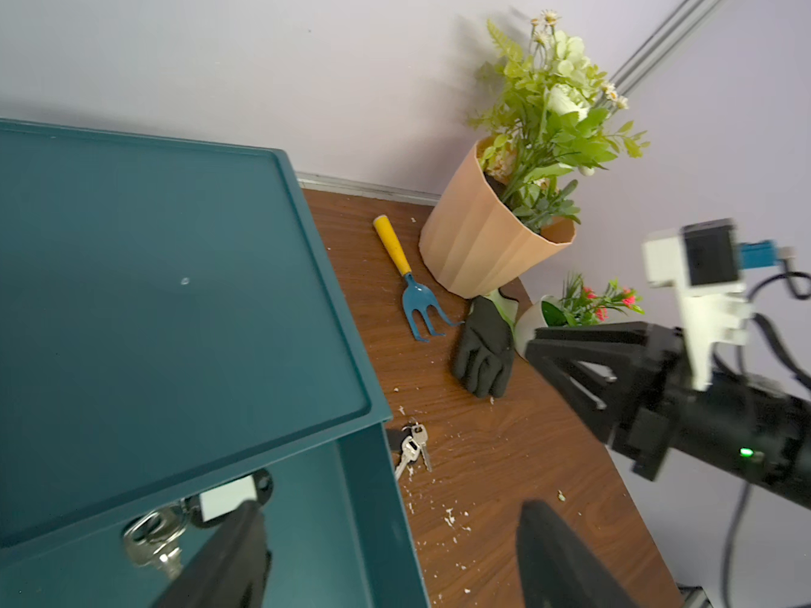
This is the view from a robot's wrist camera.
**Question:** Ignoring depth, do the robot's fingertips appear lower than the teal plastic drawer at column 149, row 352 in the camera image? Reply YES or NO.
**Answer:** YES.

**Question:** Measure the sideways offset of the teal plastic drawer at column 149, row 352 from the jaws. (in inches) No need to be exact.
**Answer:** 5 inches left.

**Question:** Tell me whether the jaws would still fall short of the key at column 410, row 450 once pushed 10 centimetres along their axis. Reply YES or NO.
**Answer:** YES.

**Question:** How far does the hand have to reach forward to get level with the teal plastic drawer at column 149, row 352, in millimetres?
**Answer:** 96 millimetres.

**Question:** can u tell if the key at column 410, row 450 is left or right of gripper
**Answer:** Right.

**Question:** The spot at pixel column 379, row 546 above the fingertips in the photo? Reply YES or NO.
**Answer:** NO.

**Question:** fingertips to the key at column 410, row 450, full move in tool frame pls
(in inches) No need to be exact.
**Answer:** 1 inch right / 12 inches down / 11 inches forward.

